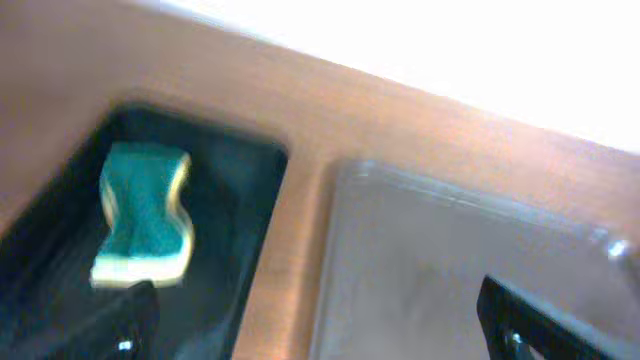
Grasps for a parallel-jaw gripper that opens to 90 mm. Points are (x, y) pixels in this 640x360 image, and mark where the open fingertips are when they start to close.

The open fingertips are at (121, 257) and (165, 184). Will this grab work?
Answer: No

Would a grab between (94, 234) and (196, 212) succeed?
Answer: Yes

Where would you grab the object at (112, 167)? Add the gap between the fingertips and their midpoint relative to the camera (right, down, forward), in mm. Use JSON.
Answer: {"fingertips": [[94, 221], [192, 214]], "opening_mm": 83, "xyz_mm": [-164, 35, 302]}

